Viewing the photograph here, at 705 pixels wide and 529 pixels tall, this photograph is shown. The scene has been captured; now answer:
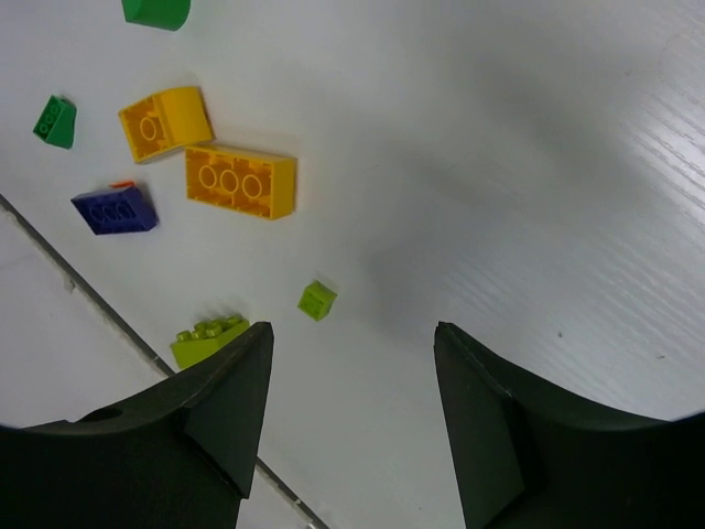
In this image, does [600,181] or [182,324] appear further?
[182,324]

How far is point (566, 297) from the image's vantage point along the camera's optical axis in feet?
0.651

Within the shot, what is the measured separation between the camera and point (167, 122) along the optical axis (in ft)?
0.817

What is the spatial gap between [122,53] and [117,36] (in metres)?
0.010

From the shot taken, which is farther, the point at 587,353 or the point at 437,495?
the point at 437,495

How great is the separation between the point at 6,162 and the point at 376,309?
360 mm

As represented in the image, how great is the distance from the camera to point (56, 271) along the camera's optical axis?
37.8cm

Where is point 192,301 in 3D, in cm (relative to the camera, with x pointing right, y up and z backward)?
(-12.3, -2.3, -31.6)

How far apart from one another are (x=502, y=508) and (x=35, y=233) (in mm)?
448

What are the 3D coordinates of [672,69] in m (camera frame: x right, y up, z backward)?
(0.115, 0.074, -0.158)

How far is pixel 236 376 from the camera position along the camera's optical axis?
0.104 m

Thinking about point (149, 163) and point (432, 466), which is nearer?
point (432, 466)

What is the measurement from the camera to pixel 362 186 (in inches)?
9.00

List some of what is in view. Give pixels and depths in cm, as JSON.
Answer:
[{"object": "lime brick", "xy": [209, 336], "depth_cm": 28.1}, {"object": "yellow slope", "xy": [165, 119], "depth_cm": 24.9}, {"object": "purple slope", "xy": [114, 209], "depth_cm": 30.1}, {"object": "long yellow brick", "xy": [240, 182], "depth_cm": 23.9}]

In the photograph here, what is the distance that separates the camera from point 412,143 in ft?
0.689

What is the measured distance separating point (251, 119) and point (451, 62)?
0.383 ft

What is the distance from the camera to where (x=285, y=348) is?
28.8 cm

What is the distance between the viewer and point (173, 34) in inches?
10.00
